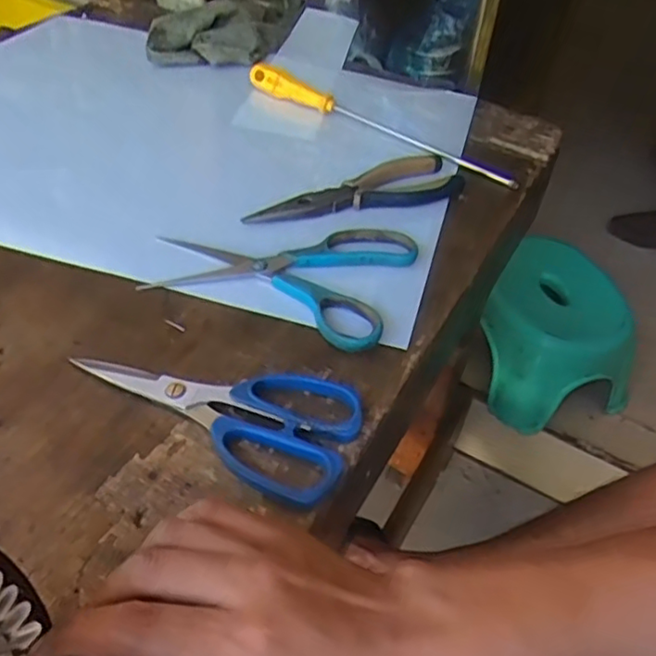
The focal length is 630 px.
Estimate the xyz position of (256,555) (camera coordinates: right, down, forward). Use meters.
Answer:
(-0.031, 0.097, 0.268)

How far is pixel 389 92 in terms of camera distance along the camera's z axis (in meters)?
0.745

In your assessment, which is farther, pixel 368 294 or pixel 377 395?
pixel 368 294

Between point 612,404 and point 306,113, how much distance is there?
2.271 ft

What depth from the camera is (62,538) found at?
317 mm

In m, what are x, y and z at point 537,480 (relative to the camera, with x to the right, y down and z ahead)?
(0.363, 0.264, 1.090)

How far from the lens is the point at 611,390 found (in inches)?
39.07

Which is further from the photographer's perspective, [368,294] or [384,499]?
[384,499]

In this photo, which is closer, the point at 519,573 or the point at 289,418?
the point at 519,573

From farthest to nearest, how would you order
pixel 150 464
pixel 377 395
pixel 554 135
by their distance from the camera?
pixel 554 135, pixel 377 395, pixel 150 464

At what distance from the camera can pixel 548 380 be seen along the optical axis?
945 mm

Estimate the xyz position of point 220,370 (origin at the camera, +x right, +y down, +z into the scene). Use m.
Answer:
(-0.070, 0.027, 0.406)

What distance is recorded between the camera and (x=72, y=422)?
0.367m

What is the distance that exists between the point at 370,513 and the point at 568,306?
1.592 feet

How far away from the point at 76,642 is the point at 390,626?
0.429 feet

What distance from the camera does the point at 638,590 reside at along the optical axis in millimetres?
308

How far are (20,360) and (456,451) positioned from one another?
89.2 centimetres

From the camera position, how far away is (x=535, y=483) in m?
1.097

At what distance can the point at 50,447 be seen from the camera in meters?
0.355

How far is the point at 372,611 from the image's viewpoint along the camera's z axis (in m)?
0.282

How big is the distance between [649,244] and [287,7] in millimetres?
860

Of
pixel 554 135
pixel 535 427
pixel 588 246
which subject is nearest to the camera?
pixel 554 135

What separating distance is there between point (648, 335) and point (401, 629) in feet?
3.370
